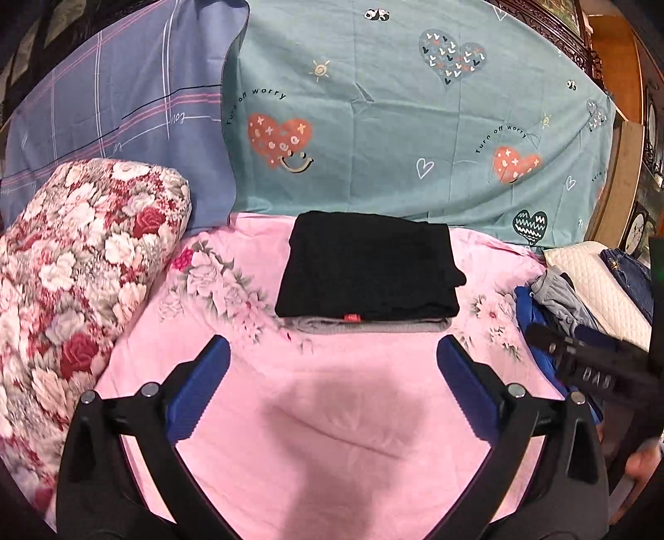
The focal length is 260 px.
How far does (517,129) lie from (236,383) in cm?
78.9

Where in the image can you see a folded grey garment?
(373, 324)

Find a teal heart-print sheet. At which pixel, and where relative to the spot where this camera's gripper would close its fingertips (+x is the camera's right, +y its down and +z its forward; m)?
(415, 104), offset (0.179, -0.376, 0.314)

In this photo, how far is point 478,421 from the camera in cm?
6.5

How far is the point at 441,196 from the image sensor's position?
1.805 feet

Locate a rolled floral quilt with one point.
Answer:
(79,270)

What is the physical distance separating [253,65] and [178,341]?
543 mm

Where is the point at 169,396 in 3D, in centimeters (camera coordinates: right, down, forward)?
(-5.3, 4.3, 6.3)

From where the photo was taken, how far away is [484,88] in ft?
1.311

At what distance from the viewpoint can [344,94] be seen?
1.441 ft

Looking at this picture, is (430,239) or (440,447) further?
(430,239)

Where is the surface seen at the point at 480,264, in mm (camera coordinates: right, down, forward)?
(350, 0, 525)

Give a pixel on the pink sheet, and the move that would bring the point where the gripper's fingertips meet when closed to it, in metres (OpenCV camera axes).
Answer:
(332, 415), offset (0.001, 0.152, 0.146)

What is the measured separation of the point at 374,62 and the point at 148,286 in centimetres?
61.9

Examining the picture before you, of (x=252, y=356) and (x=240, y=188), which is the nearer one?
(x=252, y=356)

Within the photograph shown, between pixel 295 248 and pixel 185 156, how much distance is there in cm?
37.3

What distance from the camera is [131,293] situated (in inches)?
12.82

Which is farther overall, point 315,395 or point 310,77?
point 310,77

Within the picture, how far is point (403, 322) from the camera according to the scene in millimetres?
382

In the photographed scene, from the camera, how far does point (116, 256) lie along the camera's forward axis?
0.314 meters

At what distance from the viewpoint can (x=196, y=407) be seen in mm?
73
